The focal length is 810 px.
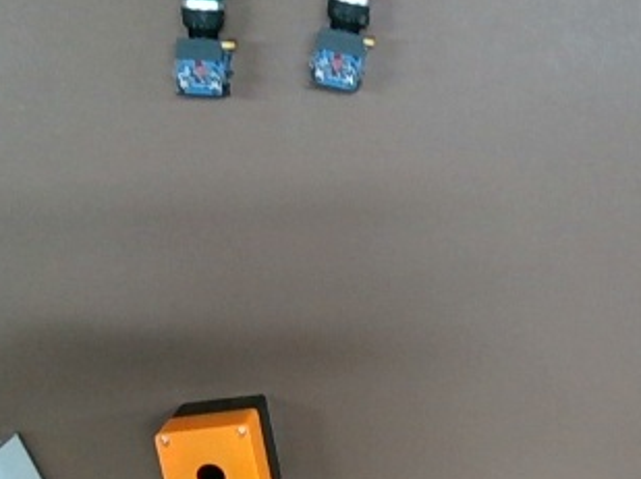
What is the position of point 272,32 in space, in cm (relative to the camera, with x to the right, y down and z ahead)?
(-3.2, -15.1, 60.7)

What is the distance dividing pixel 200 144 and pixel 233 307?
12.9 centimetres

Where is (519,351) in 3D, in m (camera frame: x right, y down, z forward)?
(0.158, 0.089, 0.619)

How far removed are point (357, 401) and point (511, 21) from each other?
12.43 inches

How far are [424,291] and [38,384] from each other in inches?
12.83

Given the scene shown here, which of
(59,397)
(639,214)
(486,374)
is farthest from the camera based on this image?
(59,397)

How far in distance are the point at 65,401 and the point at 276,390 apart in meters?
0.176

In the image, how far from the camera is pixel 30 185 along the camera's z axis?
0.655 m

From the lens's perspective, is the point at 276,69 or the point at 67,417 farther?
the point at 67,417

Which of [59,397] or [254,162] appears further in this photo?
[59,397]

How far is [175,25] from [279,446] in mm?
337

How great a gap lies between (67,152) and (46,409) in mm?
213

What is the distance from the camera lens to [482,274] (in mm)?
613

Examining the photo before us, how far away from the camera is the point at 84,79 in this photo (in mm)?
634

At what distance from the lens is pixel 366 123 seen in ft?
1.994

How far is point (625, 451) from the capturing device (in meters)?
0.620

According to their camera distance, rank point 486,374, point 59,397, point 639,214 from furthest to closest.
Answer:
point 59,397, point 486,374, point 639,214

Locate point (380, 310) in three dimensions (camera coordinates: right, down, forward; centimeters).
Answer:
(4.9, 5.6, 63.0)

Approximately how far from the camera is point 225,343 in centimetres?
65.4

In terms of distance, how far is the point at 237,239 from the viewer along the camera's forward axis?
63.8 centimetres

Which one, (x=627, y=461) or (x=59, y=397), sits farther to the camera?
(x=59, y=397)

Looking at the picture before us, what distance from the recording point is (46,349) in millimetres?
678

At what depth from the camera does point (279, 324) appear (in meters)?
0.645
